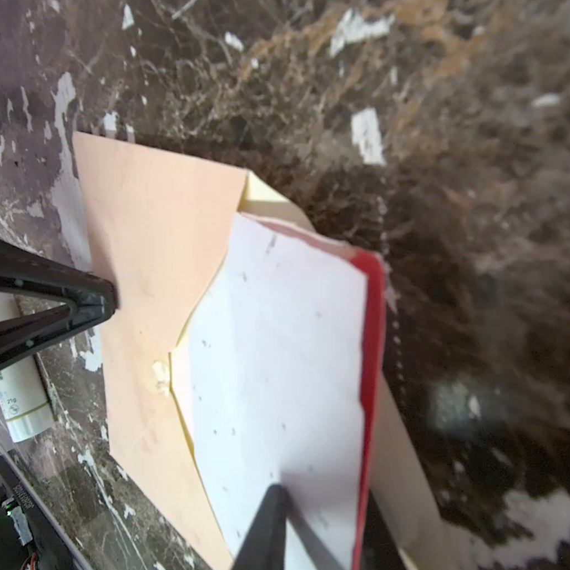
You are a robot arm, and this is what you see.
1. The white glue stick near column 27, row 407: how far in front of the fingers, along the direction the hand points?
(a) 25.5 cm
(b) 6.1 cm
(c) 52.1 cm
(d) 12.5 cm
d
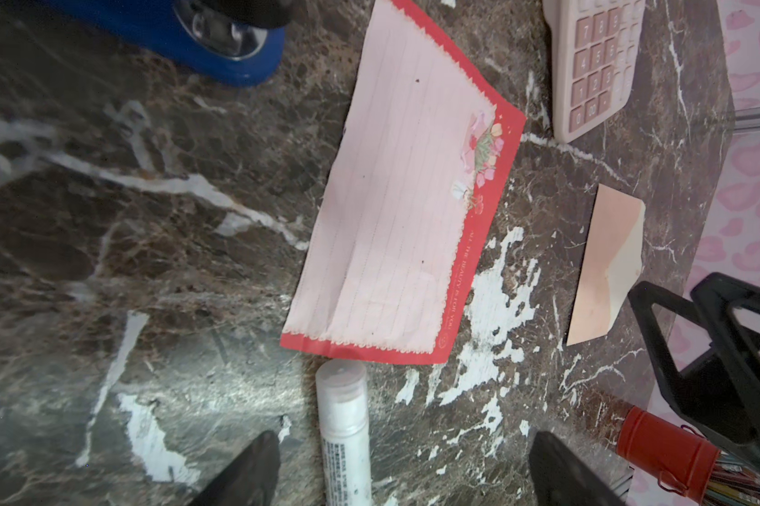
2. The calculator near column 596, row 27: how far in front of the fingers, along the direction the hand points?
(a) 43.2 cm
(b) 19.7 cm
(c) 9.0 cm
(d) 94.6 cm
b
